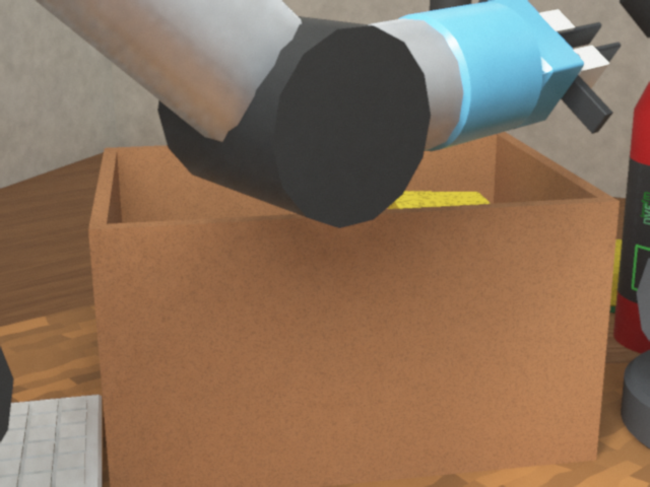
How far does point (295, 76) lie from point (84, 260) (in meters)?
2.601

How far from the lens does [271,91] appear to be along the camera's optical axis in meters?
0.354

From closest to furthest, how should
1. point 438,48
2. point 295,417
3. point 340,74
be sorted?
point 340,74
point 438,48
point 295,417

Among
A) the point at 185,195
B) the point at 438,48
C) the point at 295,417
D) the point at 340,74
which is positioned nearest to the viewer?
the point at 340,74

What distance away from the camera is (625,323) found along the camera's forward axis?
78.9 cm

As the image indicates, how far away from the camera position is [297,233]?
550 mm

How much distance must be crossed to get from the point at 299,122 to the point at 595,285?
0.972ft

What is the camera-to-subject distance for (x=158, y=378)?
1.849 ft

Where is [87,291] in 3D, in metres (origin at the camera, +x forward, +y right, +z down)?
(2.621, -0.623, 0.127)

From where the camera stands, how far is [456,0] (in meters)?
0.939

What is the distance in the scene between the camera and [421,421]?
600 mm

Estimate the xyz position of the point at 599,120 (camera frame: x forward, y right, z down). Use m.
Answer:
(0.477, 0.131, -0.059)

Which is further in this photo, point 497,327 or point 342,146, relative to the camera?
point 497,327

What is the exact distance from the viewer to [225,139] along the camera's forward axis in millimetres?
379

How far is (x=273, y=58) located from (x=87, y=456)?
1.129ft

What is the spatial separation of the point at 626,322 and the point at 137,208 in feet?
1.277

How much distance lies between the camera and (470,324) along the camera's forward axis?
0.585 metres

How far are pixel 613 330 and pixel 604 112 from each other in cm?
37.9

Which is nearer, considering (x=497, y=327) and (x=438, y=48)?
(x=438, y=48)

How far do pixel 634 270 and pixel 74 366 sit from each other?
1.435 ft

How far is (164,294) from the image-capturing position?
0.549 meters

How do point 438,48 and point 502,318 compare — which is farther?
point 502,318

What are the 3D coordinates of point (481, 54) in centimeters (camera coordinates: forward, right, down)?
(43.0, 6.8, -8.2)
